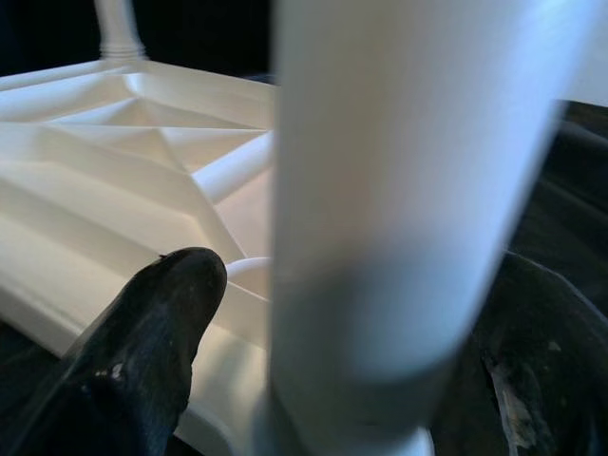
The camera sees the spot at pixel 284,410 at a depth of 0.09 m.
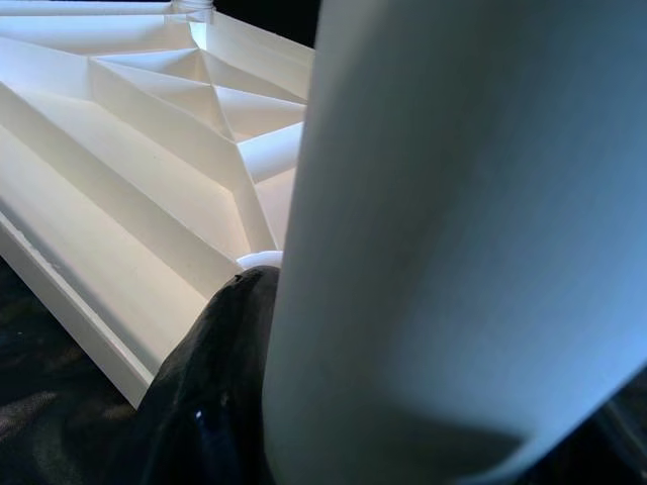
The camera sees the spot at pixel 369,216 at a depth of 0.05 m.
